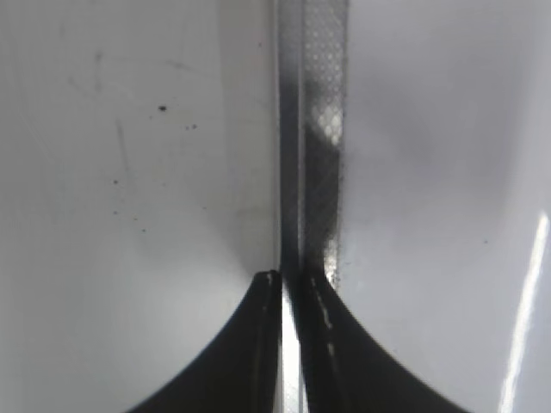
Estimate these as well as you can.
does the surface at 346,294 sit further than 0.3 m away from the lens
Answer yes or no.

no

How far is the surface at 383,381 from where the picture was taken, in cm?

I'd say 7 cm.

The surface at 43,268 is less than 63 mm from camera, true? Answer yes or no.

no

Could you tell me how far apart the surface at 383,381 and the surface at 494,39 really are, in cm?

About 9 cm, straight-line.

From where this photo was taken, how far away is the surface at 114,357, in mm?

It's roughly 134 mm from the lens.

